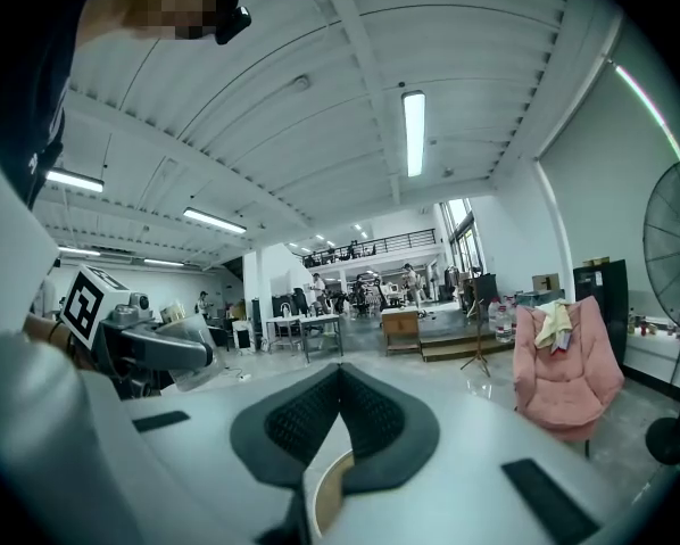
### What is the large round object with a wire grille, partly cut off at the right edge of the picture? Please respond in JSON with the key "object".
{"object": "fan"}

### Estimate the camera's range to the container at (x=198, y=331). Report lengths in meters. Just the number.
0.15

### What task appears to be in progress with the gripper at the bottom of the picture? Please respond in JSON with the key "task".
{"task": "holding the gripper over a round, tan-rimmed object seen between and below its jaws; the exact purpose is unclear"}

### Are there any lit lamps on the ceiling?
Yes, several elongated ceiling lights are lit.

